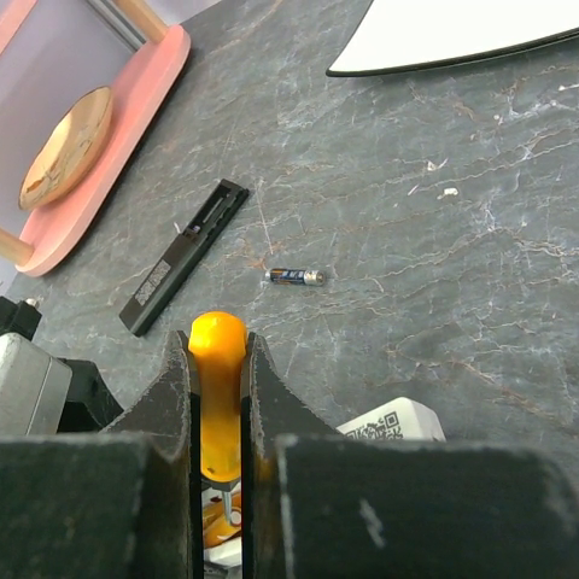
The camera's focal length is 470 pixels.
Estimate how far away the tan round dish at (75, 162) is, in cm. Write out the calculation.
Actual span ~ 18.1 cm
Opposite edges: (33, 207), (110, 92)
Span in the image = sqrt((110 - 33)**2 + (207 - 92)**2) = 138 px
Distance from the camera = focal length * actual span / span in the image = 470 * 18.1 / 138 = 61.6 cm
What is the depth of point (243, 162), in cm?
41.8
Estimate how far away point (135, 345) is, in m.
0.394
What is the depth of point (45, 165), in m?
0.683
